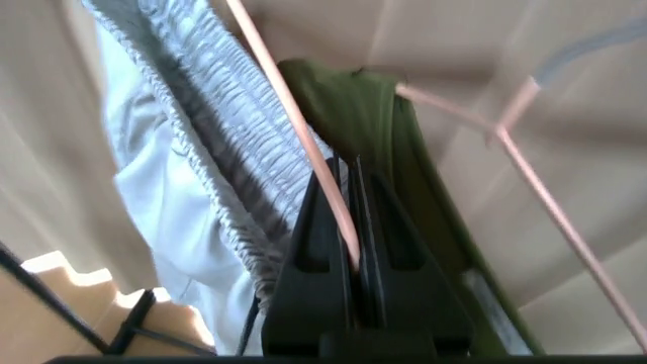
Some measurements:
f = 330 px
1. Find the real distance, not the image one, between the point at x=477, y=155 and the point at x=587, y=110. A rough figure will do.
roughly 11 centimeters
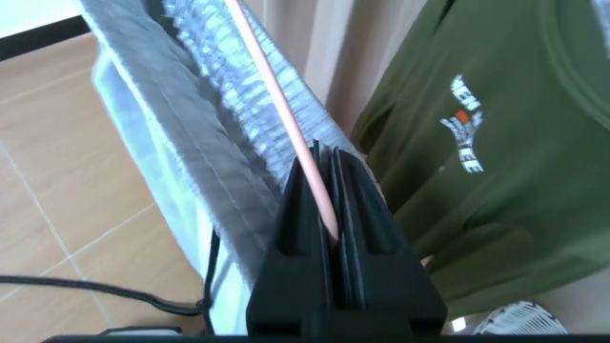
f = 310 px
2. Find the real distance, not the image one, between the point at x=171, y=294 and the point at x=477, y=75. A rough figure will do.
roughly 100 centimeters
